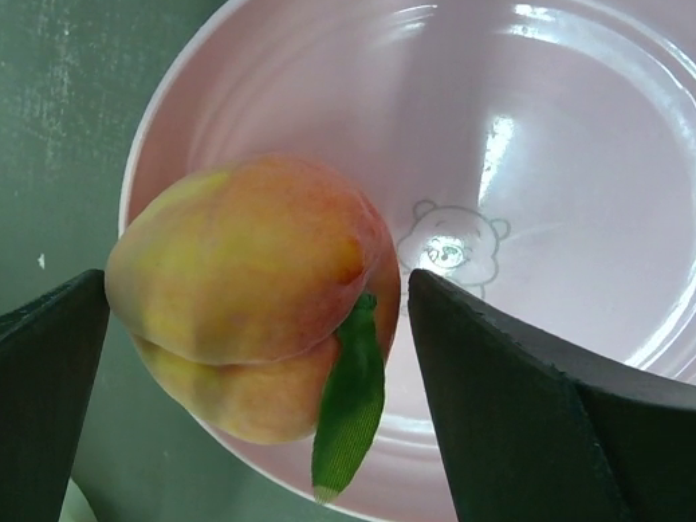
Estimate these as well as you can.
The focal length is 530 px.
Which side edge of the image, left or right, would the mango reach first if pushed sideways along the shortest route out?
Left.
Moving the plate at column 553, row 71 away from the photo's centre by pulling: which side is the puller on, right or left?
Right.
